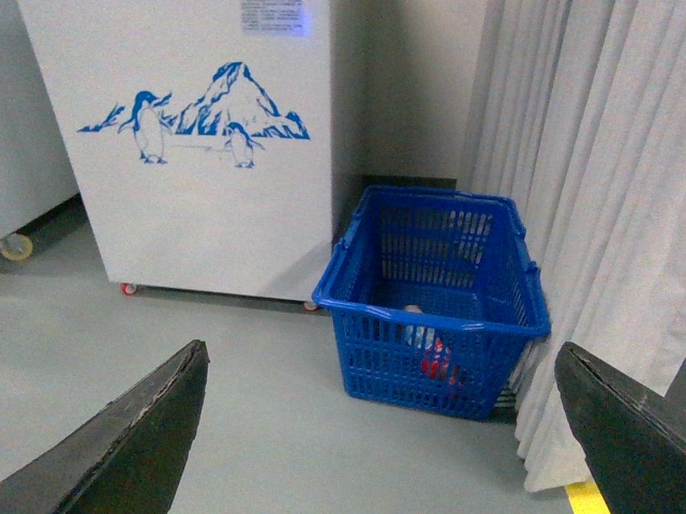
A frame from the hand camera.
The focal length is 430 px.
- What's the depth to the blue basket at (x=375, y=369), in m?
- Roughly 0.725 m from the viewpoint.
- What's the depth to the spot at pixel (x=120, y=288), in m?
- Roughly 1.016 m from the viewpoint.
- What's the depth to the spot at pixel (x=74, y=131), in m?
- Roughly 0.792 m from the viewpoint.
